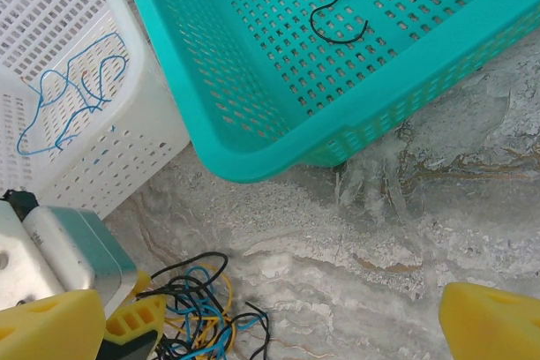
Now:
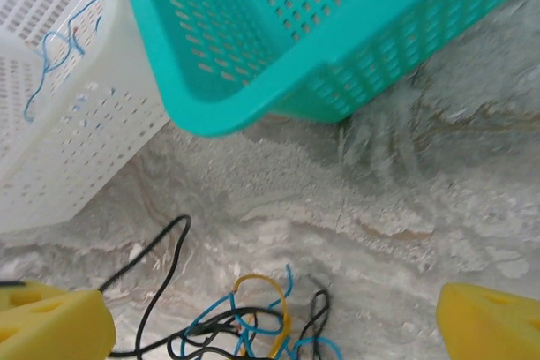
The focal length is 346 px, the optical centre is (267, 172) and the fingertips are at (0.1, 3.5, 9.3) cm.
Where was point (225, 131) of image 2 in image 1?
[254, 178]
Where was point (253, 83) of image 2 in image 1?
[283, 140]
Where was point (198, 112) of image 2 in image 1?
[230, 161]
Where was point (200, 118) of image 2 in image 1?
[232, 167]
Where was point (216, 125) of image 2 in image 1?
[247, 173]
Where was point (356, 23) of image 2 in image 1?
[371, 98]
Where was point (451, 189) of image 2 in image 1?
[435, 227]
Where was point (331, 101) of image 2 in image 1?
[334, 151]
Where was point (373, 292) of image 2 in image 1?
[371, 320]
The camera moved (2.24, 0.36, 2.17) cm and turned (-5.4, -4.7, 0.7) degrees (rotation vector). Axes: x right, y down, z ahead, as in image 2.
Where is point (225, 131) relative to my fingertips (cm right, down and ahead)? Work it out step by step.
Same point in image 1: (254, 178)
Lens distortion: small
With the camera's turn undone = (254, 178) rotated by (5.4, 4.7, -0.7) degrees = (282, 145)
Disparity in x = 282 - 225 = 57 px
Pixels from centre = 282 - 267 = 15 px
Depth = (focal length × move right - pixels from centre × move ahead) / disparity = (346 × 2.24 - 15 × 2.17) / 57 = (775.04 - 32.55) / 57 = 742.49 / 57 = 13.0 cm
Right of the camera = (x - centre x) × depth / focal length = (225 - 267) × 13.0 / 346 = -1.6 cm
Down from the camera = (y - centre y) × depth / focal length = (131 - 172) × 13.0 / 346 = -1.5 cm
Offset = (right, down, depth) - fingertips = (-1.6, -1.5, 13.0) - (0.1, 3.5, 9.3) = (-1.7, -5.0, 3.7) cm
Between the fingers? no
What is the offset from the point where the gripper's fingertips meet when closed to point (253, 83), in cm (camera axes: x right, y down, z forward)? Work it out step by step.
Same point in image 1: (283, 140)
Lens distortion: small
With the camera's turn undone = (283, 140) rotated by (5.4, 4.7, -0.7) degrees = (311, 106)
Disparity in x = 311 - 253 = 58 px
Pixels from centre = 311 - 267 = 44 px
Depth = (focal length × move right - pixels from centre × move ahead) / disparity = (346 × 2.24 - 44 × 2.17) / 58 = (775.04 - 95.48) / 58 = 679.56 / 58 = 11.7 cm
Right of the camera = (x - centre x) × depth / focal length = (253 - 267) × 11.7 / 346 = -0.5 cm
Down from the camera = (y - centre y) × depth / focal length = (83 - 172) × 11.7 / 346 = -3.0 cm
Offset = (right, down, depth) - fingertips = (-0.5, -3.0, 11.7) - (0.1, 3.5, 9.3) = (-0.6, -6.5, 2.4) cm
Between the fingers? no
